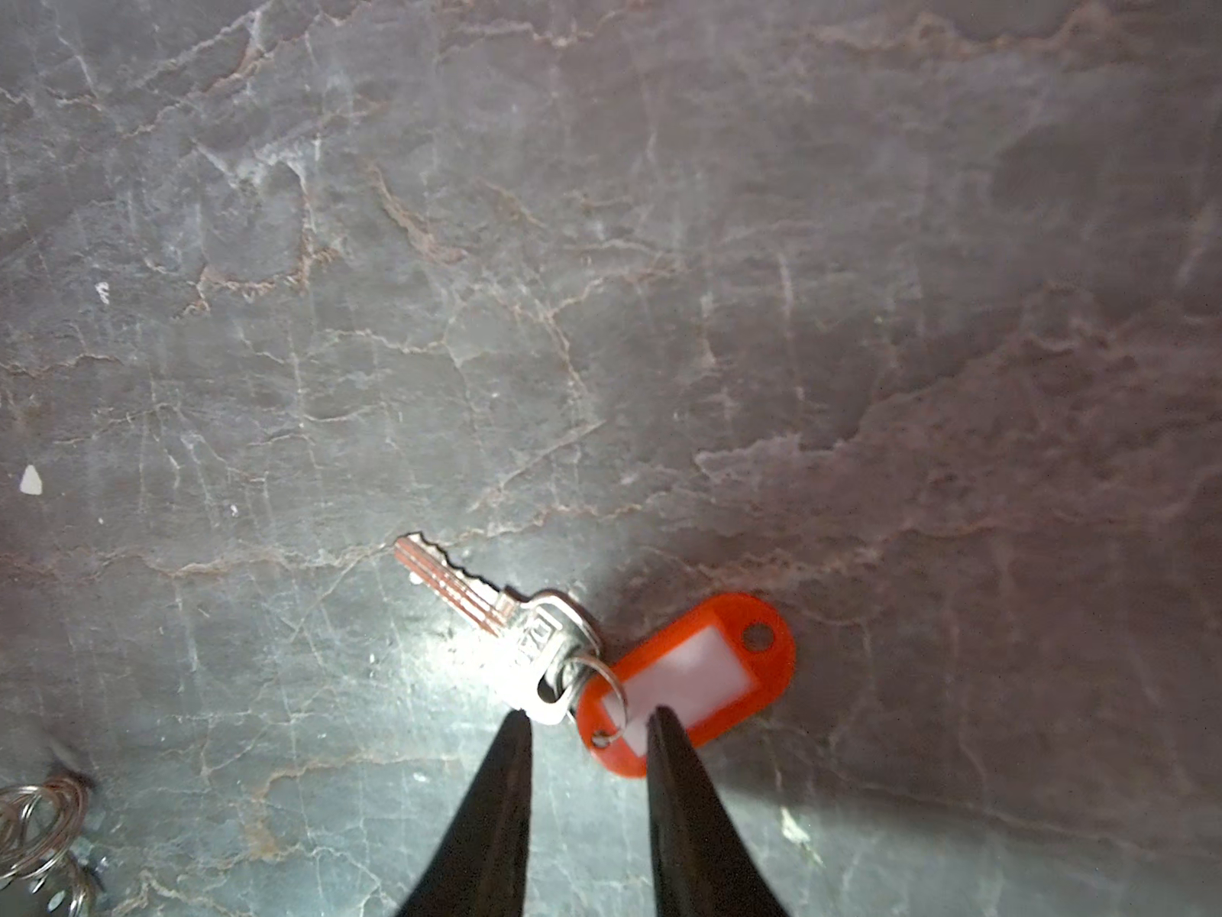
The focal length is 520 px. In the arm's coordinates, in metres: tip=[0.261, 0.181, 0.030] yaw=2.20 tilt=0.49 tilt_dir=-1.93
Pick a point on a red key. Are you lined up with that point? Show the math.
Red key: pixel (485, 620)
Going straight down, the gripper lands at: (598, 691)
Gap right in the image: about -0.027 m
Gap up in the image: about 0.011 m
Image right, in the arm's axes = (cos(yaw), sin(yaw)) = (cos(2.20), sin(2.20)) = (-0.589, 0.808)
Image up, in the arm's axes = (-sin(yaw), cos(yaw)) = (-0.808, -0.589)
Move = gap right * image right + gap up * image up = -0.027 * (-0.589, 0.808) + 0.011 * (-0.808, -0.589) = (0.007, -0.028) m
Goal = tip + move = (0.261, 0.181) + (0.007, -0.028) = (0.268, 0.153) m
Length of the move = sqrt(0.007^2 + (-0.028)^2) = 0.029 m
Lined up (within 0.02 m)? 0.029 >= 0.02, so no
